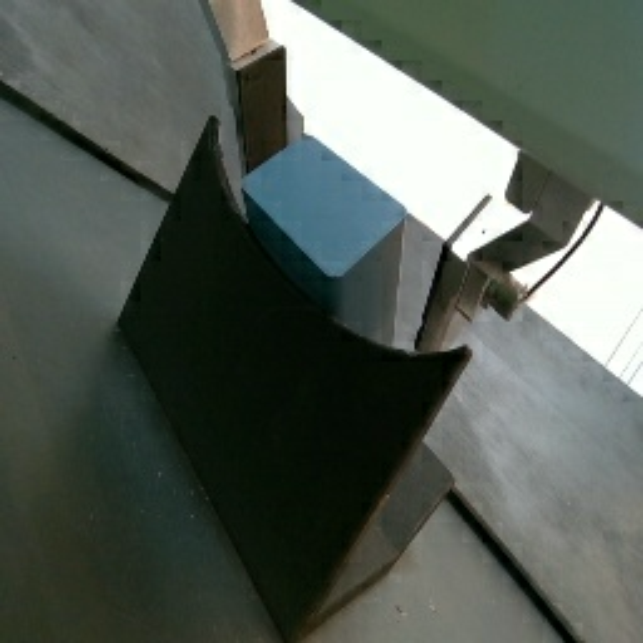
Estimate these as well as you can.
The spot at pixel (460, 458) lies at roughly 0.311 m from the camera.
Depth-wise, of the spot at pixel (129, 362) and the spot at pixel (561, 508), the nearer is the spot at pixel (129, 362).
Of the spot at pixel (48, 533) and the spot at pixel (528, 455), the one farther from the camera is the spot at pixel (528, 455).
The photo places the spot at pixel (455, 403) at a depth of 0.339 m.
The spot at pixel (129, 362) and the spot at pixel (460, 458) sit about 0.256 m from each other.
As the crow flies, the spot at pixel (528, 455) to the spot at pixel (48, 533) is 0.329 m.
